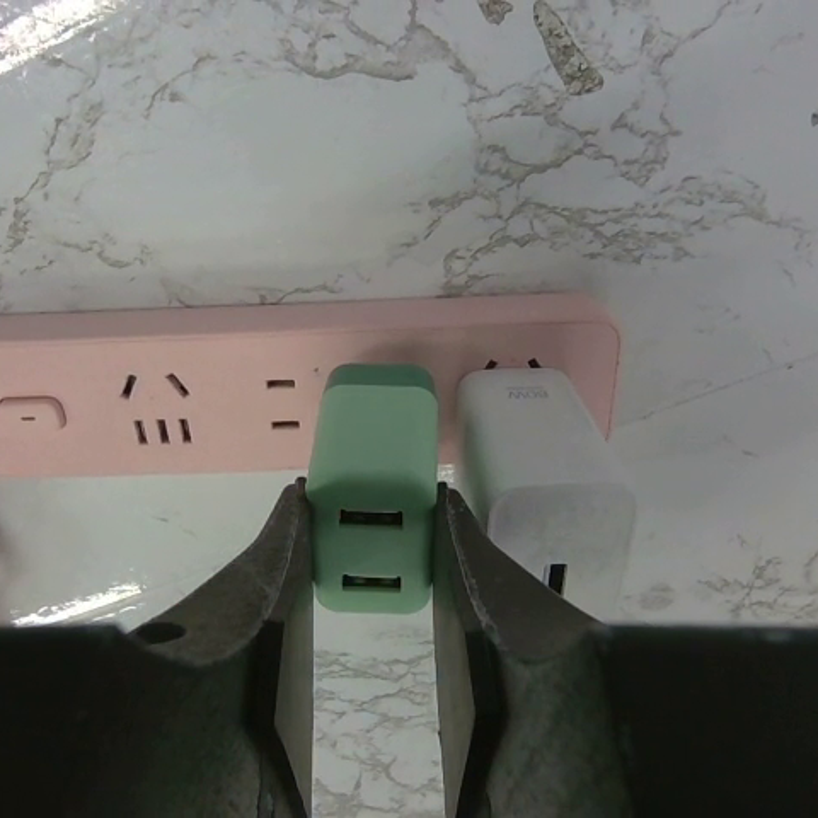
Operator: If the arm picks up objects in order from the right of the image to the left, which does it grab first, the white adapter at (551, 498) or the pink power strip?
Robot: The white adapter.
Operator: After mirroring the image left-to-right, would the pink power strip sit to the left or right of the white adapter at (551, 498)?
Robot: Right.
